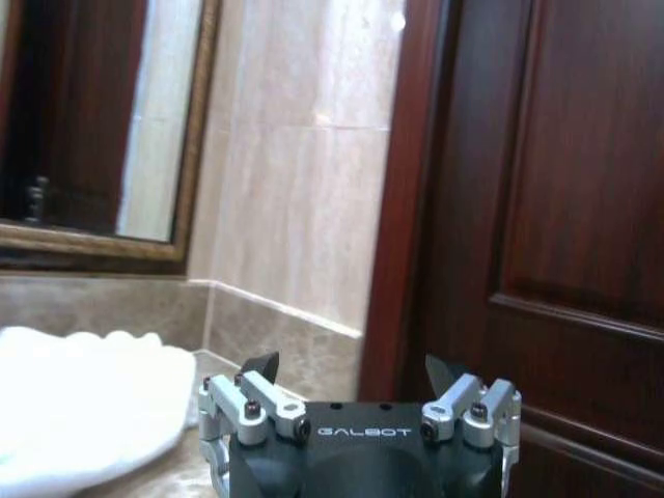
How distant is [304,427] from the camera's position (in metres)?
0.12

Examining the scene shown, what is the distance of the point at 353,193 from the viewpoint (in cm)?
66.6

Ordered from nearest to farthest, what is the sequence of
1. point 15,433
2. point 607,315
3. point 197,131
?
point 15,433 → point 607,315 → point 197,131

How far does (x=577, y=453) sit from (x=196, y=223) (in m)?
0.79

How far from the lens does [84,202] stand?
115.3 centimetres

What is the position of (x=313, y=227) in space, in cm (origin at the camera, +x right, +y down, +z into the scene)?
(-4.9, -4.1, 69.6)

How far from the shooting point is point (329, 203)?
2.252 ft

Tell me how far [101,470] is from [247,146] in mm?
576

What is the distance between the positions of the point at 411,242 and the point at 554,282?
258 millimetres

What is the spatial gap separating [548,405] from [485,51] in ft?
1.67

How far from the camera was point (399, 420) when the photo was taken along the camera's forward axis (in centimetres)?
13.3

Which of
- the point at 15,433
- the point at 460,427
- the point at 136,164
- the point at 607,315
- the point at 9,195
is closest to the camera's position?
the point at 460,427

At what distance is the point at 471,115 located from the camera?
66.7 cm

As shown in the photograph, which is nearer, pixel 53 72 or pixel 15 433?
pixel 15 433

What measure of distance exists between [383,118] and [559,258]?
0.37 m

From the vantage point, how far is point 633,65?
1.835 feet

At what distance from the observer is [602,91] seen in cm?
57.6

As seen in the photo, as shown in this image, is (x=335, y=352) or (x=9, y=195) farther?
(x=9, y=195)

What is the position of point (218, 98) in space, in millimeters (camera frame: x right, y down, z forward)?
(-271, -266, 765)

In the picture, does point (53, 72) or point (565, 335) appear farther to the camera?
point (53, 72)

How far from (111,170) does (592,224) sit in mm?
1267

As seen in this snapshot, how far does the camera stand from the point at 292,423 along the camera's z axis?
12.0 centimetres

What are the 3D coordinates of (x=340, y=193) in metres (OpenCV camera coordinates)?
(0.006, -0.091, 0.677)
